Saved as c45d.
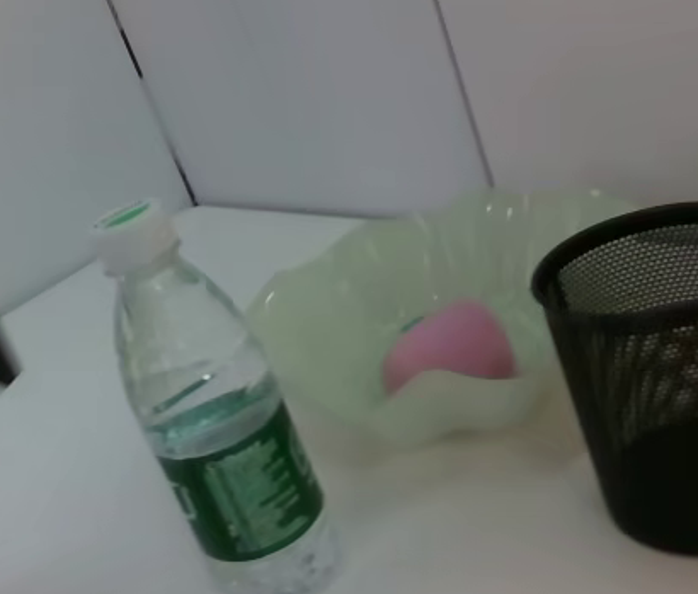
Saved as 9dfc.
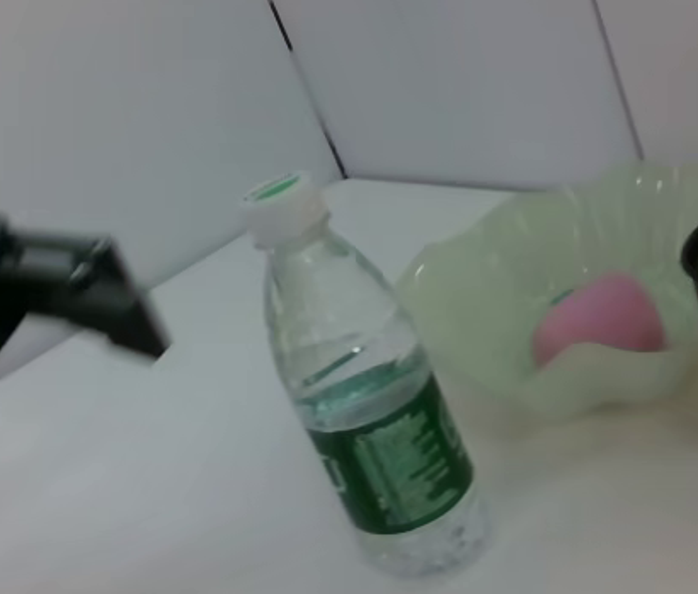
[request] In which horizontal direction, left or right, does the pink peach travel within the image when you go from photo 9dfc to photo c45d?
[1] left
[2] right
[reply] 1
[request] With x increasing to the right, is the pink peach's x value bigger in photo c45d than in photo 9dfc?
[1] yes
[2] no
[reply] 2
